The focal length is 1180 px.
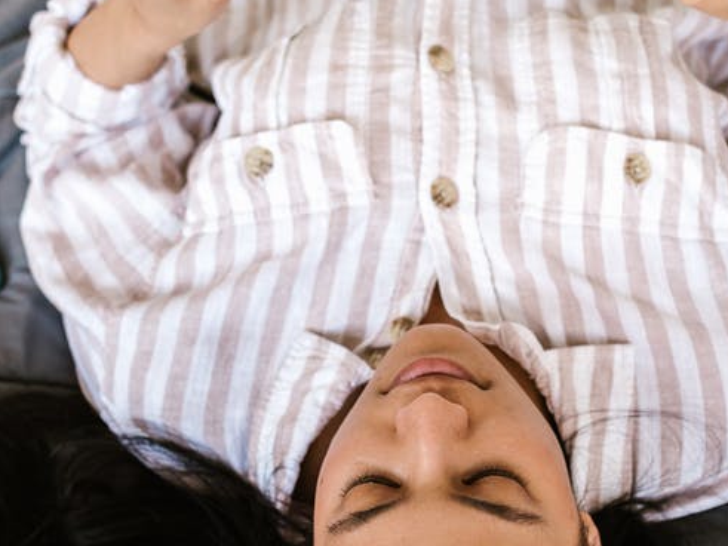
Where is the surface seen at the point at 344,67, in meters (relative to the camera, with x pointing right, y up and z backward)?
(-0.02, 0.19, -1.08)

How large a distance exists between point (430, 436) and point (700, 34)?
57 cm

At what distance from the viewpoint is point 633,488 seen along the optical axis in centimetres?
98

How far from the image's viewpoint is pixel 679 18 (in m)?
1.14

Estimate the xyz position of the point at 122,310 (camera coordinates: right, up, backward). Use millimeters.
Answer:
(-208, -33, -1045)

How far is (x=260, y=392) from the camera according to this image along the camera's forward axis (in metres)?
1.04

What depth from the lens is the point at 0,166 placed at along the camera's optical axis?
1.24 meters

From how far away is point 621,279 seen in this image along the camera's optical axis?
3.35 feet

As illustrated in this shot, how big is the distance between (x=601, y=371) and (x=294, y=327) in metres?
0.27

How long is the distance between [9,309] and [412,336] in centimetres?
43

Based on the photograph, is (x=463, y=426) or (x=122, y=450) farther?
(x=122, y=450)

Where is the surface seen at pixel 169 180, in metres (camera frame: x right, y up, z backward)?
(-0.19, 0.09, -1.16)

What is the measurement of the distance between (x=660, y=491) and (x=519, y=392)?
0.59 feet

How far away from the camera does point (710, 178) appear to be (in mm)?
1010

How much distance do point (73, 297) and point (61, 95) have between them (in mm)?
192

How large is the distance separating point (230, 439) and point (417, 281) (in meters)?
0.22

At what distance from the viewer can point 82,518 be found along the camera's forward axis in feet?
3.48

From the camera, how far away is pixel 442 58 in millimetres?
1077

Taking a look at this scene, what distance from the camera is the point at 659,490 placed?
3.22 ft
